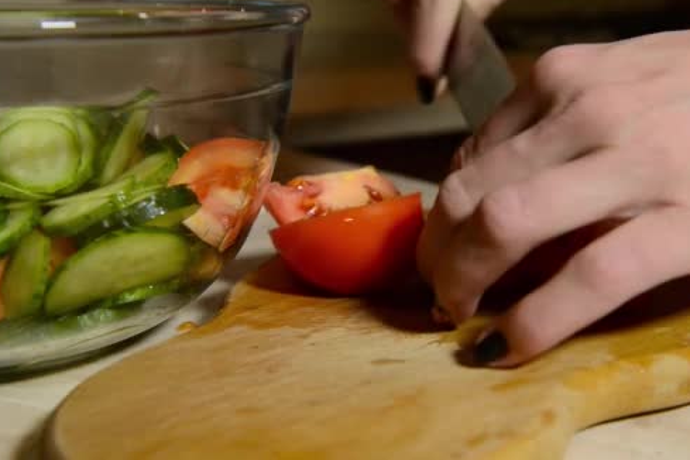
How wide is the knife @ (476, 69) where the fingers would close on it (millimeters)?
Approximately 24 millimeters.

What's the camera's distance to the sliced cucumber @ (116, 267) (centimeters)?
45.9 centimeters.

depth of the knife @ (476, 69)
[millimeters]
It's 594 millimeters away.

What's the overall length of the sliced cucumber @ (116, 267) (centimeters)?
That's around 4.7 centimeters.

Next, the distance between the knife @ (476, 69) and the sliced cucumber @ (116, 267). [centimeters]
I get 19.4 centimeters.

